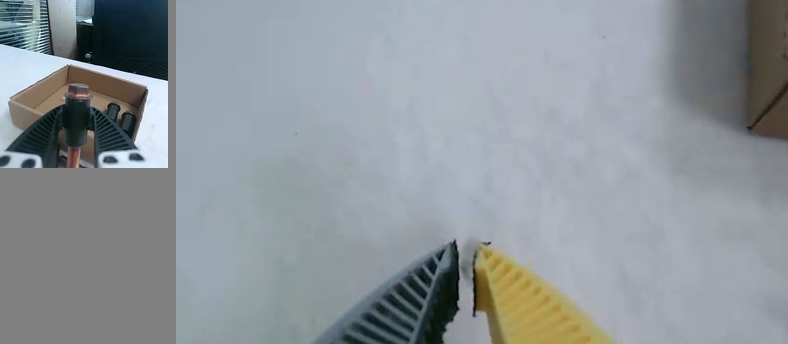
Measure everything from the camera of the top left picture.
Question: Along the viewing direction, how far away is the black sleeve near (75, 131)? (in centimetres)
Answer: 11.8

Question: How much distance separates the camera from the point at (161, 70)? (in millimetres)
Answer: 680

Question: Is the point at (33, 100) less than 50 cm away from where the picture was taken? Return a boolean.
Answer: True

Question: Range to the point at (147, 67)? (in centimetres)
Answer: 69.1

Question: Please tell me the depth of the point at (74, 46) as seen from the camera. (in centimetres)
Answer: 128.3

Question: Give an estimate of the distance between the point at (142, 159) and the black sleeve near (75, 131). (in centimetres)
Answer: 5.6

